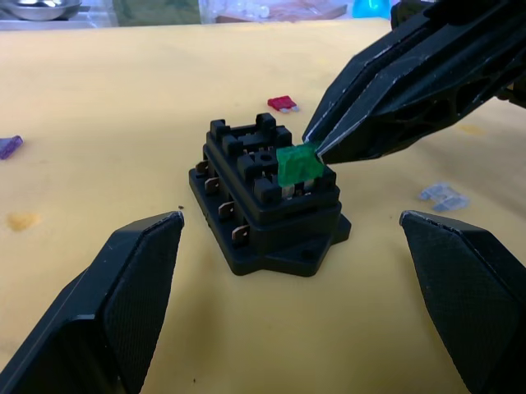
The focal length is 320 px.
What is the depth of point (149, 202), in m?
0.152
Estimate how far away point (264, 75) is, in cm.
29.0
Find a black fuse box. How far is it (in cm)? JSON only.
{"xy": [268, 193], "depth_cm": 10.8}
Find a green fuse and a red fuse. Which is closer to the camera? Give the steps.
Green fuse: at (297, 163), depth ~ 10.5 cm
Red fuse: at (281, 103), depth ~ 23.8 cm
Depths: 10.5 < 23.8
Answer: green fuse
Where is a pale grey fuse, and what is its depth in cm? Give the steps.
Pixel: (442, 194)
Endpoints: (427, 187), (458, 209)
Size in the image = sqrt((458 - 427)**2 + (209 - 187)**2) = 38 px
Actual size ~ 1.9 cm
Depth = focal length * actual size / size in the image = 320 * 1.9 / 38 = 16.0 cm
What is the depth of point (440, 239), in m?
0.082
